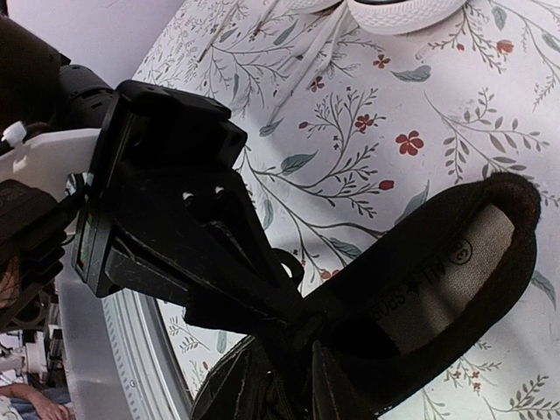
- Please report the distance between the fingertips and the black shoe near <381, 328>. A rough figure will do.
- The gap is 57 millimeters.
